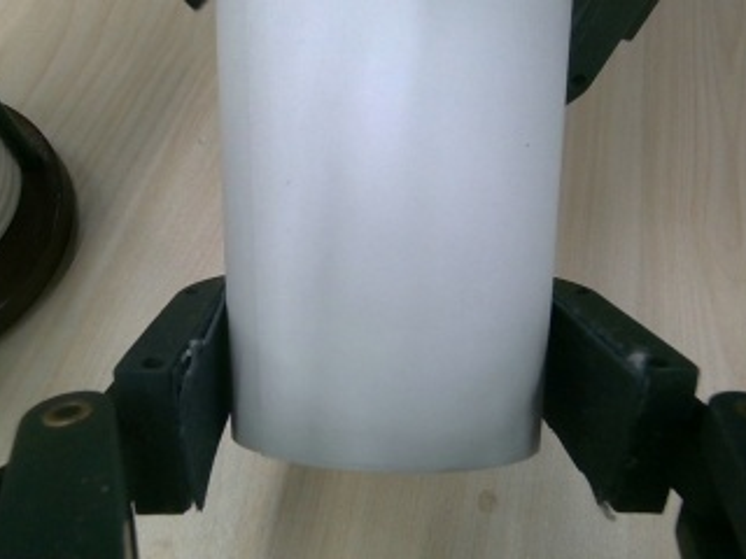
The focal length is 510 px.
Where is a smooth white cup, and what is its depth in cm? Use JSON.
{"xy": [388, 222], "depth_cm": 6.6}
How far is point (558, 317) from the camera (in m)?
0.083
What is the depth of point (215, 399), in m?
0.080
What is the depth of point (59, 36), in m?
0.216
